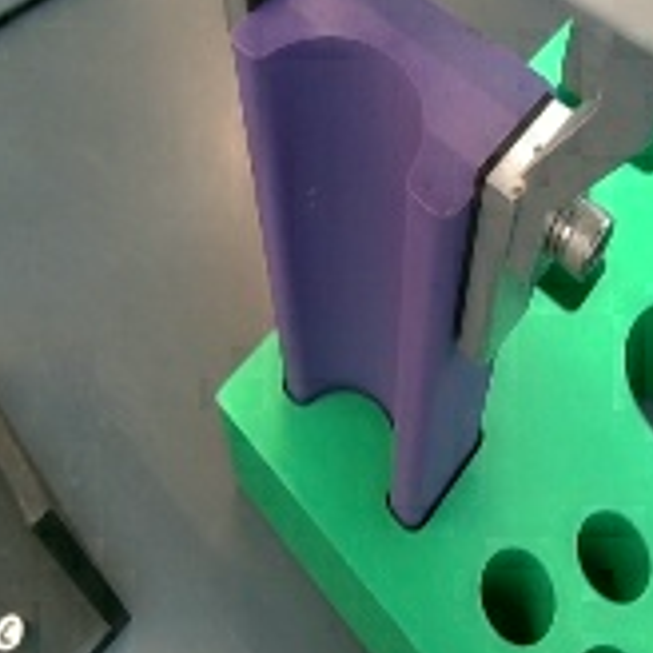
Input: Which is nearest the camera out of point [5, 392] and point [161, 217]? Answer in a sentence.
Output: Looking at point [5, 392] and point [161, 217], the camera sits closer to point [5, 392].
Input: What's the camera's distance to point [380, 25]? Answer in a sentence.
Output: From the look of it, point [380, 25] is 12.5 cm from the camera.
Input: Which of point [519, 25] and point [503, 169] is at the greater distance from the camera? Answer in a sentence.
Output: Measured from the camera, the farther of point [519, 25] and point [503, 169] is point [519, 25].
Input: I need to know which of point [388, 368] and point [356, 85] is farther from the camera. Answer in a sentence.
Output: Of point [388, 368] and point [356, 85], the one sitting further away is point [388, 368].
